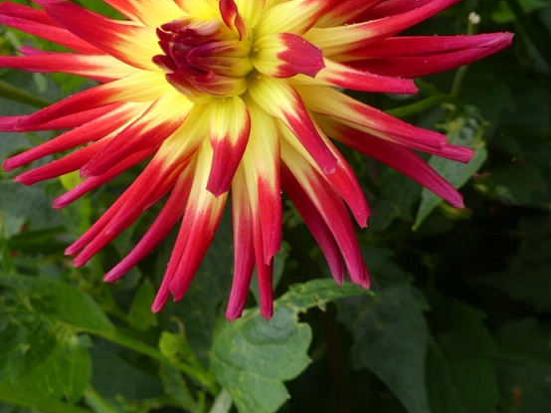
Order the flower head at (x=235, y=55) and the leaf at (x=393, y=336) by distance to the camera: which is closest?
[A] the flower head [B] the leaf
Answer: A
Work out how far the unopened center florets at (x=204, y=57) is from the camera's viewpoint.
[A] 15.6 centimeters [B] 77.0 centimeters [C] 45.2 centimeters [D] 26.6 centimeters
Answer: D
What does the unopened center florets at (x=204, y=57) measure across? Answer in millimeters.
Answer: 19 millimeters
